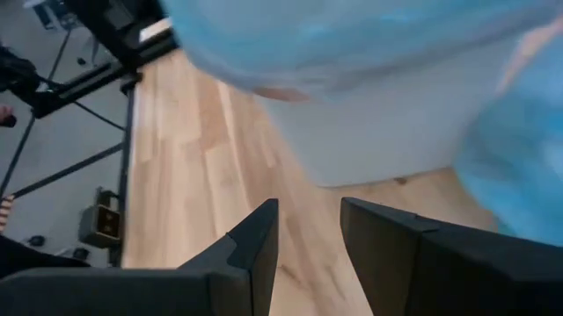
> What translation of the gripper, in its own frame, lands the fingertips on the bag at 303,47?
Right by 0.1 centimetres; up by 5.9 centimetres; forward by 6.7 centimetres
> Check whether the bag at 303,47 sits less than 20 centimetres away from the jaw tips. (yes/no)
Yes
